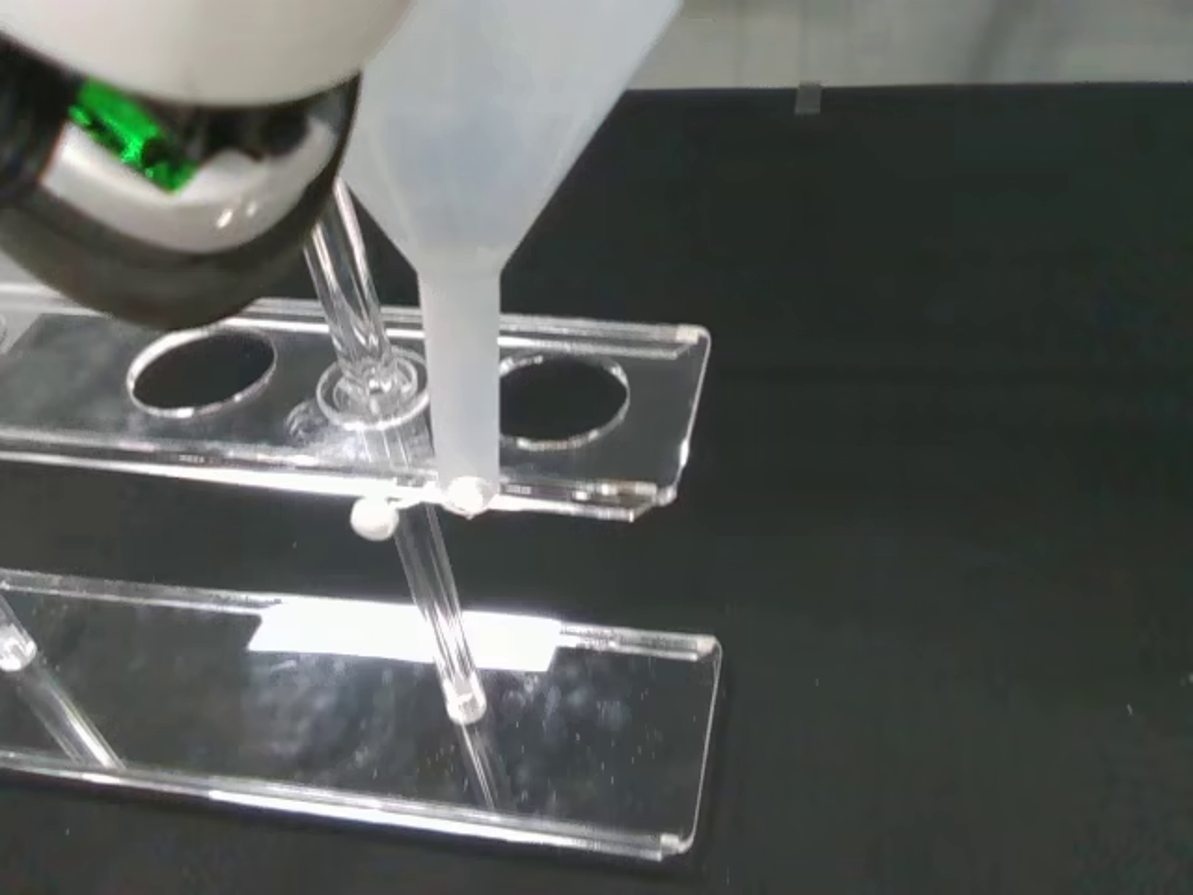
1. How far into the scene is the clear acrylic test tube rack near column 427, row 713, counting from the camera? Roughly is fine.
Around 18 inches
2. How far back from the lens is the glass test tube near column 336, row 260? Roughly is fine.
Around 12 inches
